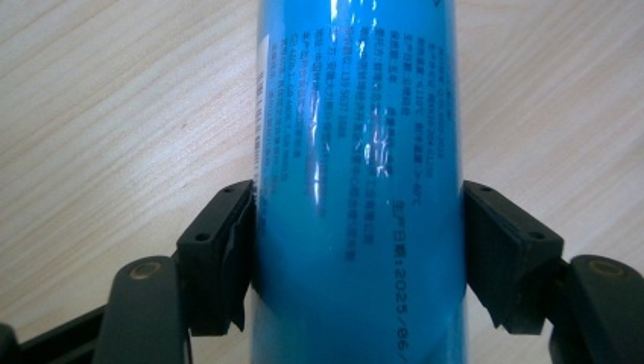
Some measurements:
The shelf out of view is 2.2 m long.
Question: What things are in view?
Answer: A shiny blue cylinder with printed text, two black gripper fingers and a light wood-grain surface are in view.

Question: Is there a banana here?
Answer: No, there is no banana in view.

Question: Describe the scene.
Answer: A shiny blue cylindrical container covered in small dark print sits between two black gripper fingers. Behind it is a pale surface with a wood grain. Bright reflections show on the container's glossy side.

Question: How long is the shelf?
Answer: The shelf is 2.2 m long.

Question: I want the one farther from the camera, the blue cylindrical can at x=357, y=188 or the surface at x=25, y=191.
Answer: Comparing the surface at x=25, y=191 and the blue cylindrical can at x=357, y=188, the more distant object is the surface at x=25, y=191.

